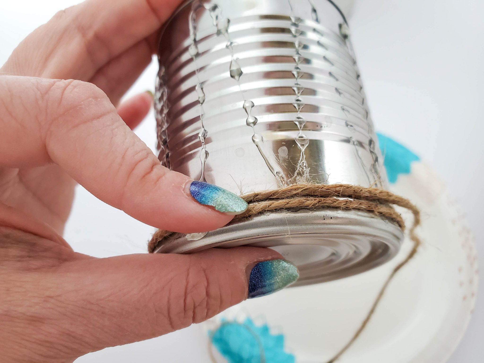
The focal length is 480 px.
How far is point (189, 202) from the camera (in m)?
0.125
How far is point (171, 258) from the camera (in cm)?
14.1
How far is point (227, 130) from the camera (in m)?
0.143
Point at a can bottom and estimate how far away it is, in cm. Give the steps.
Pixel: (306, 241)
Opposite edges: (164, 241), (400, 243)
Span in pixels = √((400 - 164)² + (243 - 241)²) = 236 px
Actual span ≈ 7.2 cm
Depth = focal length · actual span / span in pixels = 480 · 7.2 / 236 = 14.6 cm
